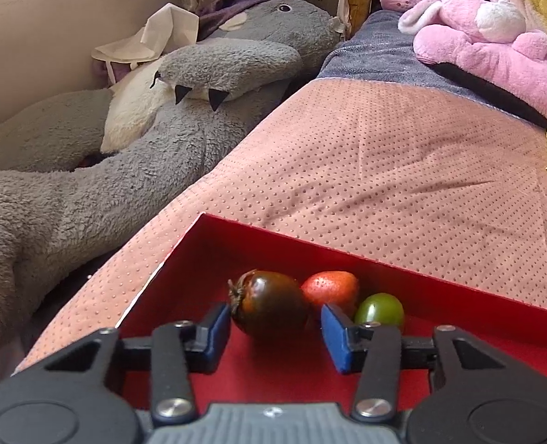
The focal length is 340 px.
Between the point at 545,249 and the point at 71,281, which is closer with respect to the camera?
the point at 545,249

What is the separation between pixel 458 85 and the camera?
1.537 ft

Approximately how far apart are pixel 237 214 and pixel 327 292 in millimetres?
99

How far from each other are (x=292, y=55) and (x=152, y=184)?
48.2 cm

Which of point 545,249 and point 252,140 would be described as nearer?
point 545,249

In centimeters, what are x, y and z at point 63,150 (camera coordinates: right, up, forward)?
(-48.2, 16.5, 66.5)

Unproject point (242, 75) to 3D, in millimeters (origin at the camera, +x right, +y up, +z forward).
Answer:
(-64, 300, 652)

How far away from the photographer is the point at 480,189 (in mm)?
282

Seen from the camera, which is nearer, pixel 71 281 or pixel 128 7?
pixel 71 281

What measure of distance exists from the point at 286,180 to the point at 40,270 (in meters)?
0.46

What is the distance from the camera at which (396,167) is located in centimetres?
28.9

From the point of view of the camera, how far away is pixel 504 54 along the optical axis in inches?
15.97

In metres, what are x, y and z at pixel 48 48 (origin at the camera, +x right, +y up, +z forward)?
(-0.655, 0.508, 0.741)

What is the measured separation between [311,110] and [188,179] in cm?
31.3

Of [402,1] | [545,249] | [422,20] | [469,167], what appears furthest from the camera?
[402,1]

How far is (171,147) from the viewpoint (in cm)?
63.2

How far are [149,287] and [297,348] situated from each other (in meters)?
0.08

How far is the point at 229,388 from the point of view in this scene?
15.4 centimetres

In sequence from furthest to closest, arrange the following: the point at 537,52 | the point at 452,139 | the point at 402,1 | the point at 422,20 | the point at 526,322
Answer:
the point at 402,1, the point at 422,20, the point at 537,52, the point at 452,139, the point at 526,322

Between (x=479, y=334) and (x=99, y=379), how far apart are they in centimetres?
20.7

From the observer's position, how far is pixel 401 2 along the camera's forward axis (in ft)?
2.91

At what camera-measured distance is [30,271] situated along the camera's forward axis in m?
0.45

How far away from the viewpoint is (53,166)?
2.105 feet
